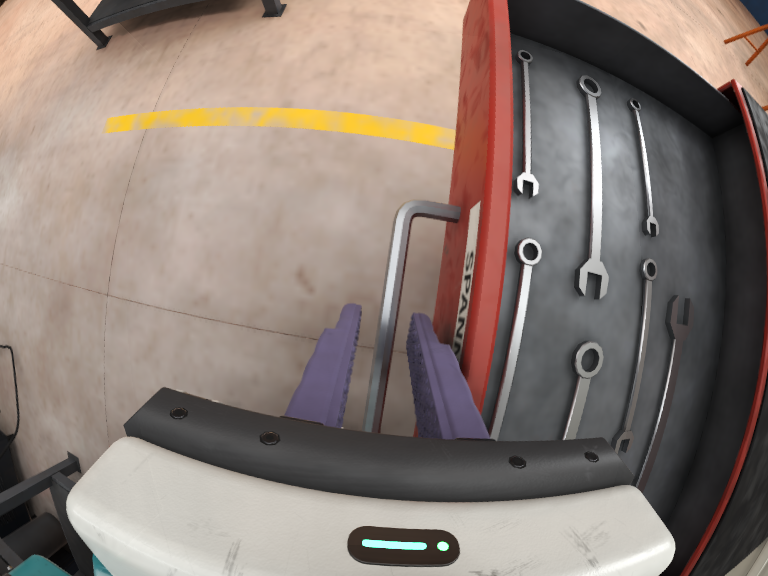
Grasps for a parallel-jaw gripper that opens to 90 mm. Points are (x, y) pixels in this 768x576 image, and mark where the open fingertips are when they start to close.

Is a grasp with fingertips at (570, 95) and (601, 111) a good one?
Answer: No

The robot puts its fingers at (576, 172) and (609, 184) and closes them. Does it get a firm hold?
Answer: Yes

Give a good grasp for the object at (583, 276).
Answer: [[581, 165], [604, 178]]

